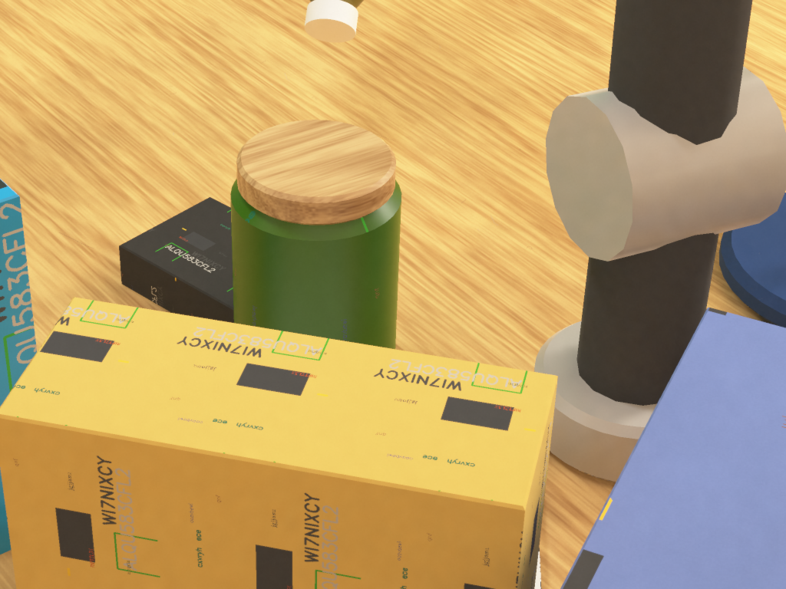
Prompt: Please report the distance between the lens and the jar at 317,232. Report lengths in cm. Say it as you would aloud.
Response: Seventy-seven centimetres.

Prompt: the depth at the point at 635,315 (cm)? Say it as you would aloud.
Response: Seventy-seven centimetres.

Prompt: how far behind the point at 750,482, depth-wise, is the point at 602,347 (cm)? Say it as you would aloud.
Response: Thirty centimetres.

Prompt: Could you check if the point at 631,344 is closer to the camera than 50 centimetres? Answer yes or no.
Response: No.

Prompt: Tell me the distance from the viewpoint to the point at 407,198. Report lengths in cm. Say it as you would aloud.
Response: One hundred one centimetres.

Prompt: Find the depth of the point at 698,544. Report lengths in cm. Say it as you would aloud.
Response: Forty-seven centimetres.

